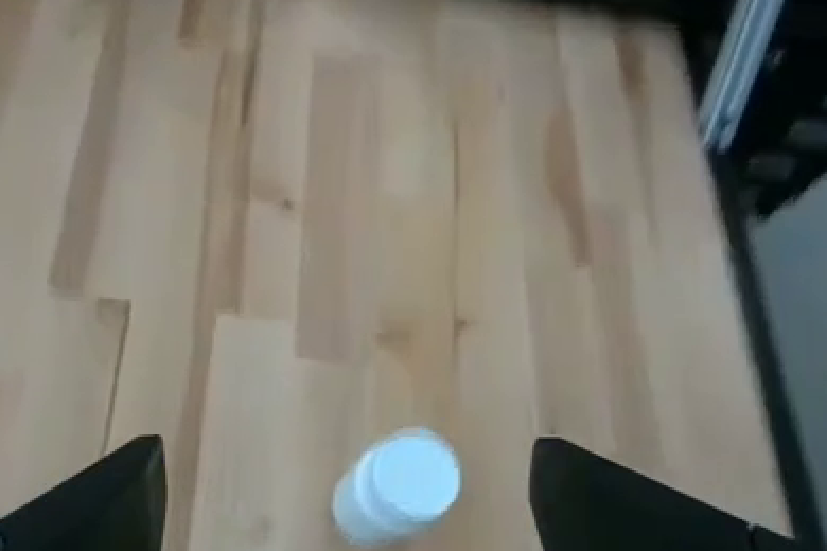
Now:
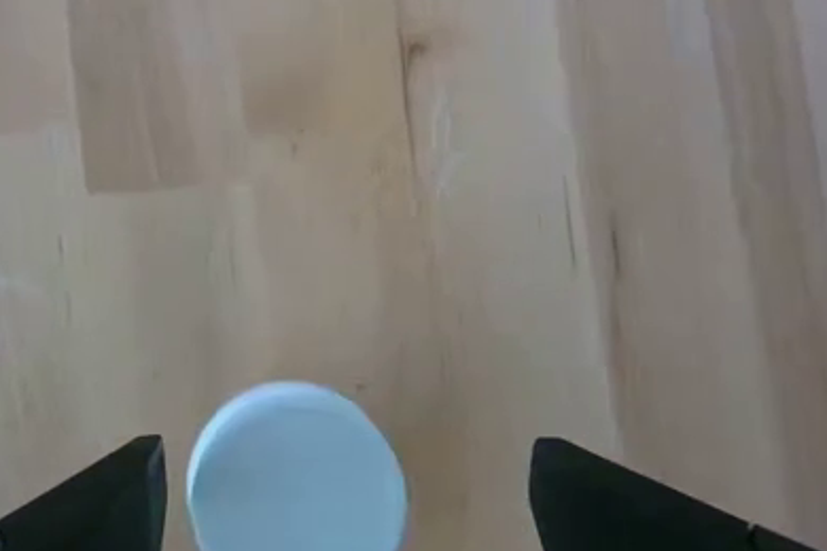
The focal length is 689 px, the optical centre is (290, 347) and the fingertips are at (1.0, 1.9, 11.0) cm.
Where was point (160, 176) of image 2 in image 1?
[331, 356]
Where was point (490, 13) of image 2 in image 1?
[498, 316]
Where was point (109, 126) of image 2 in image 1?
[310, 327]
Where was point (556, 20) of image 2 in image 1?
[529, 326]
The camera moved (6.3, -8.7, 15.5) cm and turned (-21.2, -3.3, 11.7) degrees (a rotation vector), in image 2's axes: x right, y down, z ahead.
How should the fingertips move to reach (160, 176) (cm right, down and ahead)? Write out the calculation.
In image 1: (331, 356)
Lens distortion: small
Corrected for the turn = (331, 356) rotated by (21.2, 3.3, -11.7) degrees = (349, 77)
Disparity in x = 349 - 160 = 189 px
Pixels from centre = 349 - 290 = 59 px
Depth = (focal length * move right - pixels from centre * move ahead) / disparity = (689 * 6.3 - 59 * 15.5) / 189 = (4340.7 - 914.5) / 189 = 3426.2 / 189 = 18.1 cm
Right of the camera = (x - centre x) * depth / focal length = (160 - 290) * 18.1 / 689 = -3.4 cm
Down from the camera = (y - centre y) * depth / focal length = (176 - 347) * 18.1 / 689 = -4.5 cm
Offset = (right, down, depth) - fingertips = (-3.4, -4.5, 18.1) - (1.0, 1.9, 11.0) = (-4.4, -6.4, 7.1) cm
Would closing now pinch that exact spot? no
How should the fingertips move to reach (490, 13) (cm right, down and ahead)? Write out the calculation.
In image 1: (498, 316)
Lens distortion: small
Corrected for the turn = (498, 316) rotated by (21.2, 3.3, -11.7) degrees = (527, -12)
Disparity in x = 527 - 490 = 37 px
Pixels from centre = 527 - 290 = 237 px
Depth = (focal length * move right - pixels from centre * move ahead) / disparity = (689 * 6.3 - 237 * 15.5) / 37 = (4340.7 - 3673.5) / 37 = 667.2 / 37 = 18.0 cm
Right of the camera = (x - centre x) * depth / focal length = (490 - 290) * 18.0 / 689 = 5.2 cm
Down from the camera = (y - centre y) * depth / focal length = (13 - 347) * 18.0 / 689 = -8.7 cm
Offset = (right, down, depth) - fingertips = (5.2, -8.7, 18.0) - (1.0, 1.9, 11.0) = (4.2, -10.6, 7.0) cm
Would closing now pinch that exact spot? no
